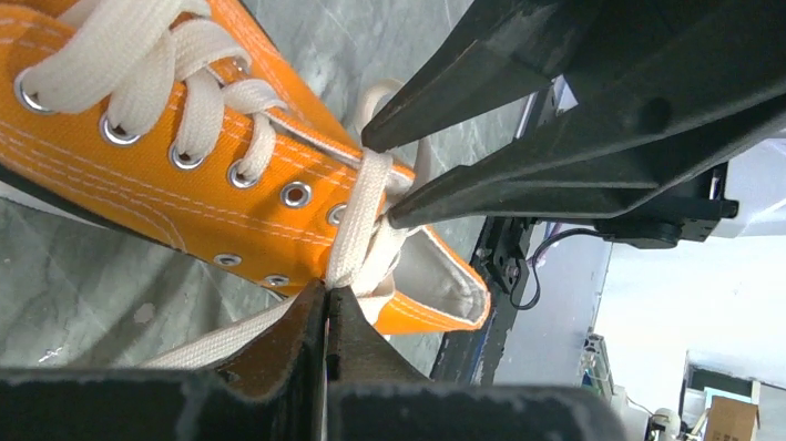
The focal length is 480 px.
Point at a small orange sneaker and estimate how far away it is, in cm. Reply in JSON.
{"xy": [94, 95], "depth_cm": 9.4}
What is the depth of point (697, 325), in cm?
178.7
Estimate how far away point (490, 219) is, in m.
0.394
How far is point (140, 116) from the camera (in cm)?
10.5
